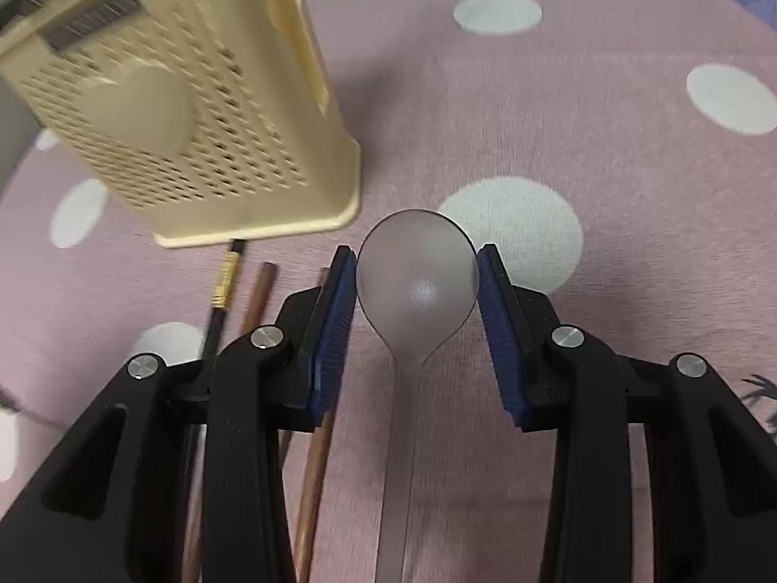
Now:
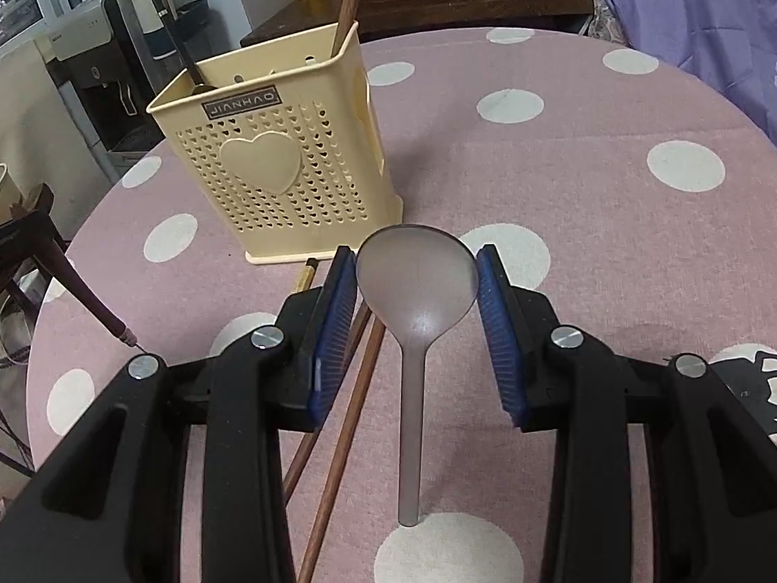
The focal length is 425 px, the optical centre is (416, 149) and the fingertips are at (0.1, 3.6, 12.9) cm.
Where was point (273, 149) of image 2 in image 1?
[149, 90]
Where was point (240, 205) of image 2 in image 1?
[126, 173]
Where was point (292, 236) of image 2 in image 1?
[206, 211]
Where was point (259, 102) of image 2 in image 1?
[114, 16]
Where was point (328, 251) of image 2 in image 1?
[259, 228]
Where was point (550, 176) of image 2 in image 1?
[566, 107]
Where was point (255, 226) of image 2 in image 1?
[154, 200]
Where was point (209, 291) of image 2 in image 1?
[118, 289]
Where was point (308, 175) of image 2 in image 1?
[207, 125]
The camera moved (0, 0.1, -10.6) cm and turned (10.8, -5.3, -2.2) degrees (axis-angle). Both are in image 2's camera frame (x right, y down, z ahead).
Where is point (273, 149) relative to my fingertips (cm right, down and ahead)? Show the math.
Match in image 1: (149, 90)
Lens distortion: too large to triangulate
Depth by eye ≈ 25.3 cm
Right of the camera ≈ -8.9 cm
Down from the camera ≈ 0.0 cm
From the fingertips = (right, down, depth) − fingertips = (-8.9, 0.0, 25.3) − (0.1, 3.6, 12.9) = (-9.0, -3.6, 12.4) cm
Would the fingertips close on that exact spot? no
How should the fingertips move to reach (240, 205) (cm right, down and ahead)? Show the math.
Match in image 1: (126, 173)
Lens distortion: too large to triangulate
Depth by eye ≈ 28.9 cm
Right of the camera ≈ -12.9 cm
Down from the camera ≈ 4.0 cm
From the fingertips = (right, down, depth) − fingertips = (-12.9, 4.0, 28.9) − (0.1, 3.6, 12.9) = (-13.0, 0.4, 16.0) cm
Would the fingertips close on that exact spot? no
